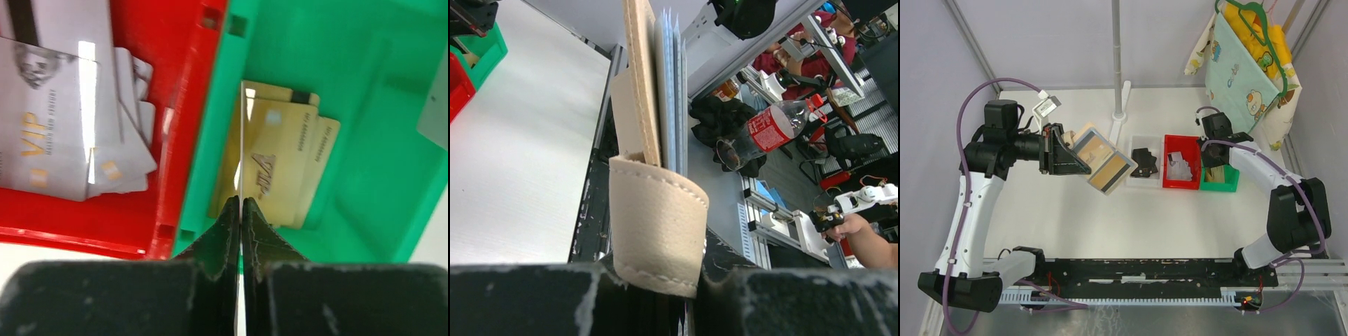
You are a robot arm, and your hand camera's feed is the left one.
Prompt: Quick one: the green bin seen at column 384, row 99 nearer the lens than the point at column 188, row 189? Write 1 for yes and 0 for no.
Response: 0

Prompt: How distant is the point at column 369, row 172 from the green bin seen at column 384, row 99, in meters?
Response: 0.046 meters

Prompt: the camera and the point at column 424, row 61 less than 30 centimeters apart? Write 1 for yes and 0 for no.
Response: 1

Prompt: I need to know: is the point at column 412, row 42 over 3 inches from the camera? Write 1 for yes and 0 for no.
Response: 1

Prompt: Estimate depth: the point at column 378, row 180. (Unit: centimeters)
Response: 18.2 centimeters

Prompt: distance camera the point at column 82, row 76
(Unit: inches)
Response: 7.0 inches

